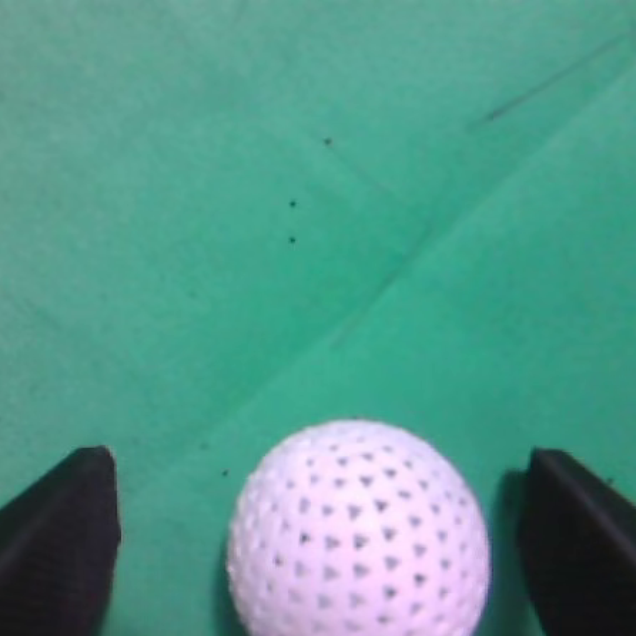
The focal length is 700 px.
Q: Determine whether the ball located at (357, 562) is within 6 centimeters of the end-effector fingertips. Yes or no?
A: yes
